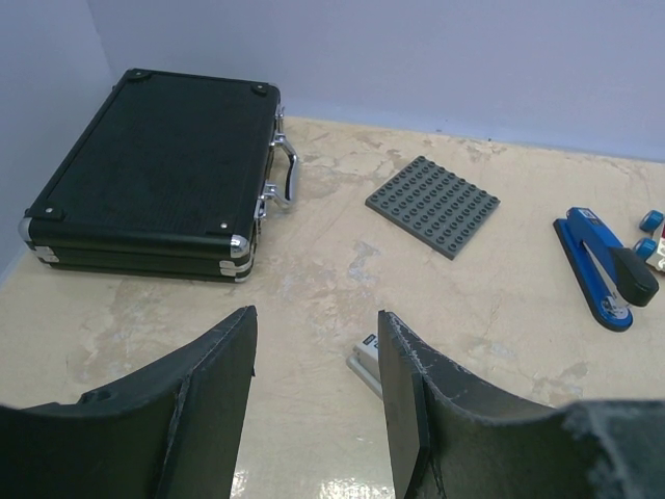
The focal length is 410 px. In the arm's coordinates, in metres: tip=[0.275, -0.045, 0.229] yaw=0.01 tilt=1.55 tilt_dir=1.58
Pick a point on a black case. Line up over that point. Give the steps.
Black case: pixel (160, 191)
Going straight down, the gripper lands at: (302, 466)
Gap right in the image ≈ -0.155 m
Gap up in the image ≈ 0.228 m
Image right, in the arm's axes = (cos(yaw), sin(yaw)) = (cos(0.01), sin(0.01)) = (1.000, 0.010)
Image up, in the arm's axes = (-sin(yaw), cos(yaw)) = (-0.010, 1.000)
Move = gap right × image right + gap up × image up = -0.155 × (1.000, 0.010) + 0.228 × (-0.010, 1.000) = (-0.157, 0.226) m
Target = tip + move = (0.275, -0.045) + (-0.157, 0.226) = (0.118, 0.181) m
Distance to move = √((-0.157)² + 0.226²) = 0.275 m
Already lined up (within 0.02 m)? 0.275 ≥ 0.02, so no
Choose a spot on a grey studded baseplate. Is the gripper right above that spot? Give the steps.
Grey studded baseplate: pixel (426, 200)
Going straight down, the gripper lands at: (302, 466)
Gap right in the image ≈ 0.137 m
Gap up in the image ≈ 0.303 m
Image right, in the arm's axes = (cos(yaw), sin(yaw)) = (cos(0.01), sin(0.01)) = (1.000, 0.010)
Image up, in the arm's axes = (-sin(yaw), cos(yaw)) = (-0.010, 1.000)
Move = gap right × image right + gap up × image up = 0.137 × (1.000, 0.010) + 0.303 × (-0.010, 1.000) = (0.134, 0.304) m
Target = tip + move = (0.275, -0.045) + (0.134, 0.304) = (0.409, 0.259) m
Distance to move = √(0.134² + 0.304²) = 0.332 m
Lined up (within 0.02 m)? 0.332 ≥ 0.02, so no
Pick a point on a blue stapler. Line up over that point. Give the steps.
Blue stapler: pixel (615, 280)
Going straight down, the gripper lands at: (302, 466)
Gap right in the image ≈ 0.311 m
Gap up in the image ≈ 0.169 m
Image right, in the arm's axes = (cos(yaw), sin(yaw)) = (cos(0.01), sin(0.01)) = (1.000, 0.010)
Image up, in the arm's axes = (-sin(yaw), cos(yaw)) = (-0.010, 1.000)
Move = gap right × image right + gap up × image up = 0.311 × (1.000, 0.010) + 0.169 × (-0.010, 1.000) = (0.309, 0.172) m
Target = tip + move = (0.275, -0.045) + (0.309, 0.172) = (0.584, 0.127) m
Distance to move = √(0.309² + 0.172²) = 0.354 m
Already lined up (within 0.02 m)? 0.354 ≥ 0.02, so no
